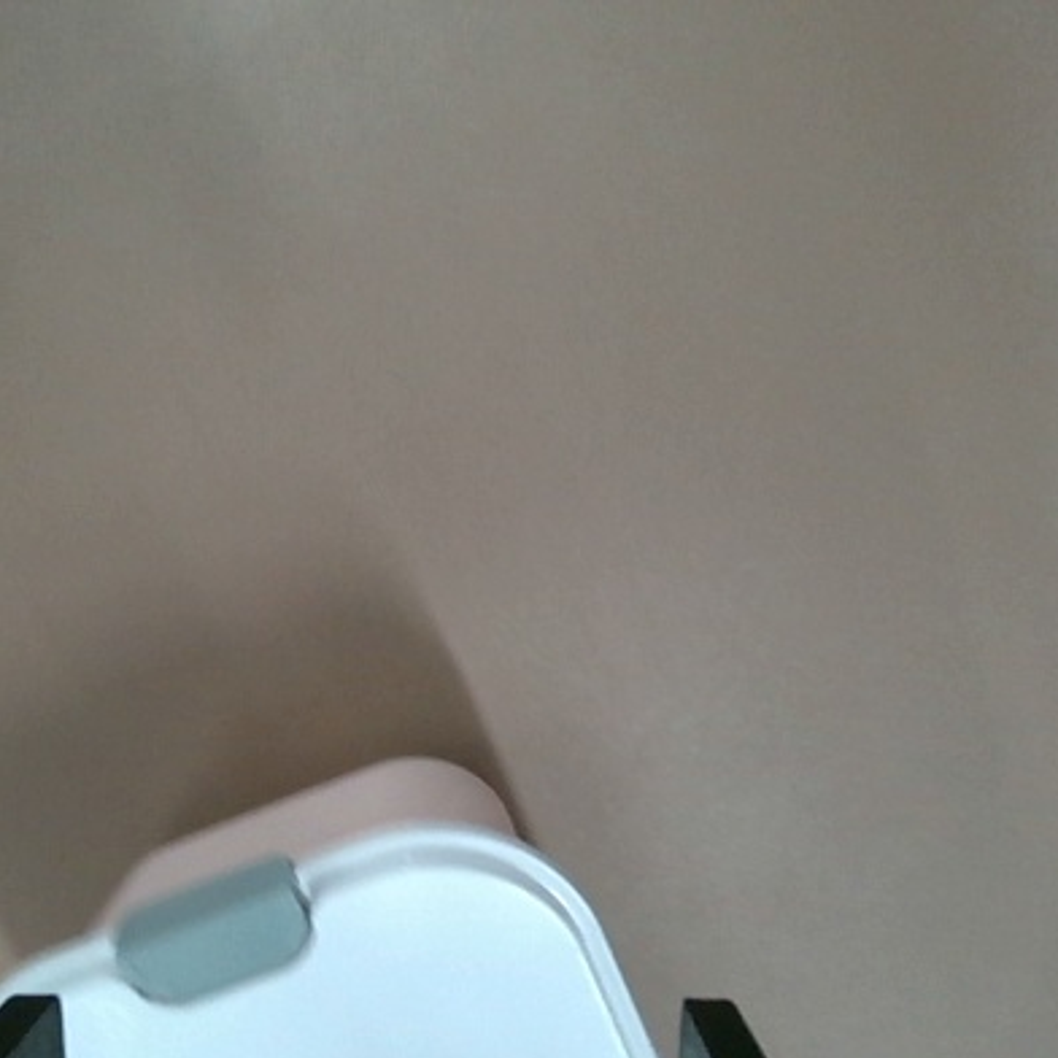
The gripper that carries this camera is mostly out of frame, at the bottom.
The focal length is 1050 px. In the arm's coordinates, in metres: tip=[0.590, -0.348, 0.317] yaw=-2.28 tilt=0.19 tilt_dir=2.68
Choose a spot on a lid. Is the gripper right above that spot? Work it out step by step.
Lid: at (430, 975)
Spot straight below the gripper: (382, 611)
Offset right in the image: about 0.015 m
Offset up in the image: about -0.093 m
Image right, in the arm's axes = (cos(yaw), sin(yaw)) = (cos(-2.28), sin(-2.28)) = (-0.651, -0.759)
Image up, in the arm's axes = (-sin(yaw), cos(yaw)) = (0.759, -0.651)
Move = offset right * image right + offset up * image up = 0.015 * (-0.651, -0.759) + (-0.093) * (0.759, -0.651) = (-0.080, 0.049) m
Goal = tip + move = (0.590, -0.348) + (-0.080, 0.049) = (0.510, -0.299) m
Distance to move = sqrt((-0.080)^2 + 0.049^2) = 0.094 m
Lined up (within 0.02 m)? 0.094 >= 0.02, so no
